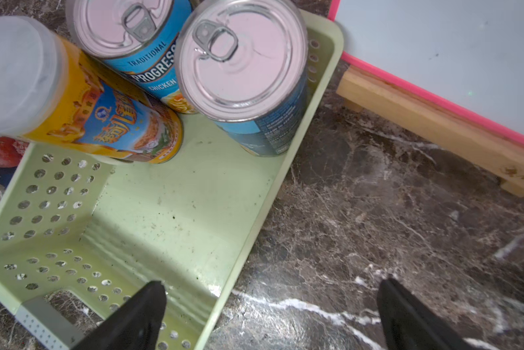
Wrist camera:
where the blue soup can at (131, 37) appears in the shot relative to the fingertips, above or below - Above
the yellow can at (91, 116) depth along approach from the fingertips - 86 mm
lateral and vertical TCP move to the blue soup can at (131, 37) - 97 mm to the left, 94 mm up
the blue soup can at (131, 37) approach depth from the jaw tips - 113 mm
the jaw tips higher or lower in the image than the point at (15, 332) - Higher
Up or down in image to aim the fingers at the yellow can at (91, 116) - Up
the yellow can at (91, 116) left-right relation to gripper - Left
